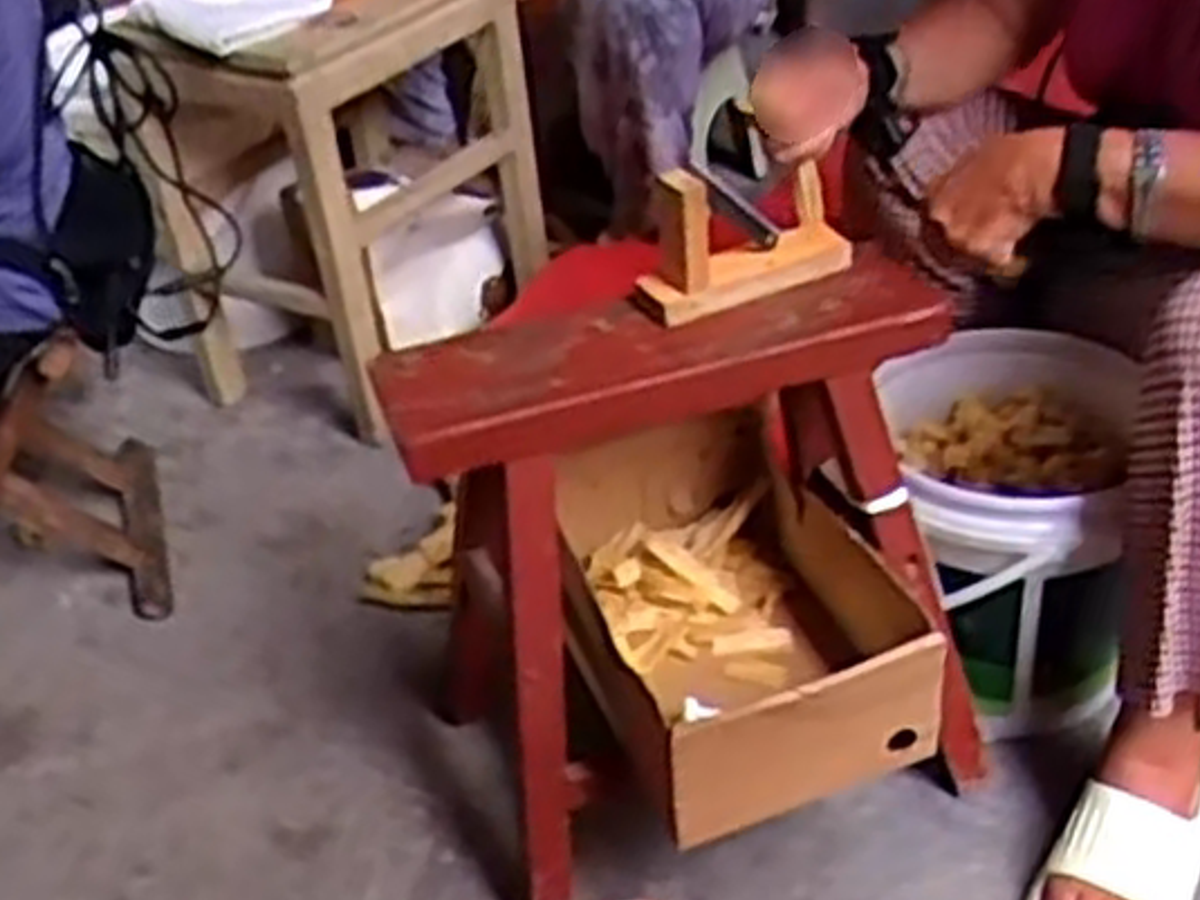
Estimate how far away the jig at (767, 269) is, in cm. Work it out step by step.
Edge pixels: (659, 250), (853, 250)
Real size ≈ 13.6 cm
Size in pixels = 853 - 659 = 194 px
Focal length ≈ 1530 px
Depth = focal length * real size / size in pixels = 1530 * 13.6 / 194 = 107.3 cm
